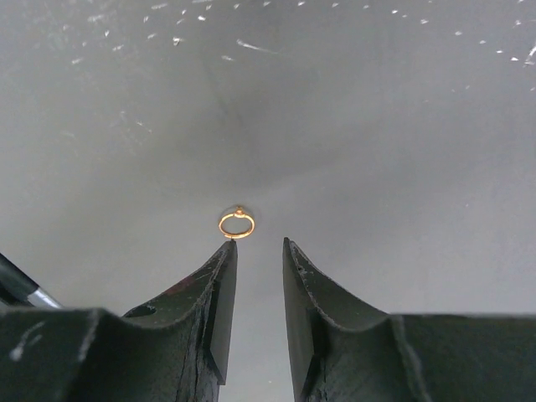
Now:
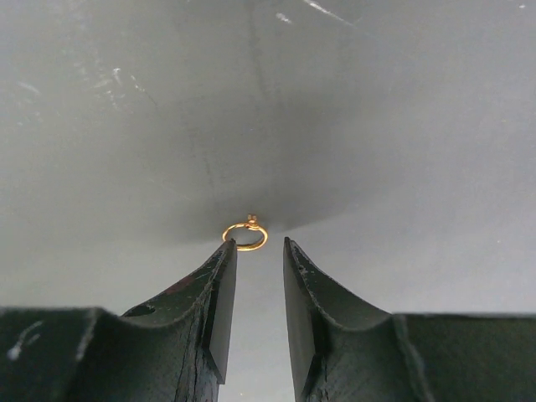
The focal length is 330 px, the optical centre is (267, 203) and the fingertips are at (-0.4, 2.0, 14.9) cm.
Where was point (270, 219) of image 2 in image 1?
[255, 209]
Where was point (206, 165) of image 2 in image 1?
[195, 170]
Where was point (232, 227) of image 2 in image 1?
[225, 218]
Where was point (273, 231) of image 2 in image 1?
[259, 220]
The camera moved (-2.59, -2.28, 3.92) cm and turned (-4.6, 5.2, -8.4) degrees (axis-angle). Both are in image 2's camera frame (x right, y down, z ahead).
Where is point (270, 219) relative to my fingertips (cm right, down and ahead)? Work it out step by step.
Match in image 1: (255, 209)
Lens distortion: small
With the camera's turn undone = (255, 209) rotated by (4.6, -5.2, 8.4) degrees = (226, 178)
Parallax in x = 226 − 270 = -44 px
Pixels from centre = 226 − 267 = -41 px
Depth = (focal length × move right − pixels from centre × move ahead) / parallax = (330 × (-2.59) − (-41) × 3.92) / (-44) = (-854.7 − (-160.72)) / (-44) = -693.98 / (-44) = 15.8 cm
Right of the camera = (x − centre x) × depth / focal length = (270 − 267) × 15.8 / 330 = 0.1 cm
Down from the camera = (y − centre y) × depth / focal length = (219 − 203) × 15.8 / 330 = 0.8 cm
Offset = (right, down, depth) − fingertips = (0.1, 0.8, 15.8) − (-0.4, 2.0, 14.9) = (0.5, -1.2, 0.9) cm
Is that point where the fingertips would close? no
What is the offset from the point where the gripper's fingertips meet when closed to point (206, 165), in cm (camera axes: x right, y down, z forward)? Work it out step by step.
Match in image 1: (195, 170)
Lens distortion: small
With the camera's turn undone = (195, 170) rotated by (4.6, -5.2, 8.4) degrees = (170, 129)
Parallax in x = 170 − 206 = -36 px
Pixels from centre = 170 − 267 = -97 px
Depth = (focal length × move right − pixels from centre × move ahead) / parallax = (330 × (-2.59) − (-97) × 3.92) / (-36) = (-854.7 − (-380.24)) / (-36) = -474.46 / (-36) = 13.2 cm
Right of the camera = (x − centre x) × depth / focal length = (206 − 267) × 13.2 / 330 = -2.4 cm
Down from the camera = (y − centre y) × depth / focal length = (165 − 203) × 13.2 / 330 = -1.5 cm
Offset = (right, down, depth) − fingertips = (-2.4, -1.5, 13.2) − (-0.4, 2.0, 14.9) = (-2.0, -3.5, -1.7) cm
Is that point where the fingertips would close? no
